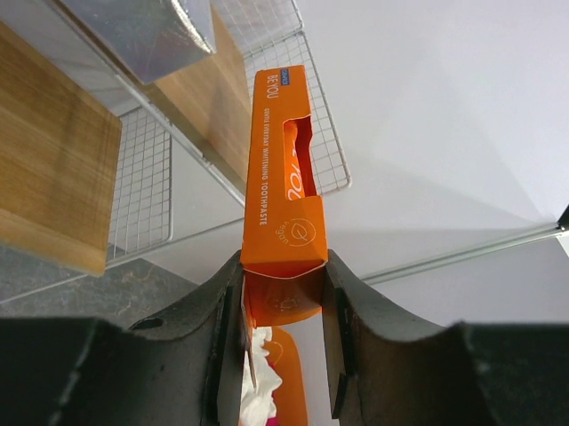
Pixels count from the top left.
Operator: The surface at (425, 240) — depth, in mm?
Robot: 906 millimeters.
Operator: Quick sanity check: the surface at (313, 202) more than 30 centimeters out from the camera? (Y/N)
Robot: N.
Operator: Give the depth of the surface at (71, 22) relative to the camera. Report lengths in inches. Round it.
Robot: 5 inches.
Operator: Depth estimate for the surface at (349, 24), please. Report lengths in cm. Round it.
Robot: 37 centimeters.
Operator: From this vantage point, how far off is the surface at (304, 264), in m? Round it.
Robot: 0.13 meters.
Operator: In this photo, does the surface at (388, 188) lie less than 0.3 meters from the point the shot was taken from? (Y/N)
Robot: N.
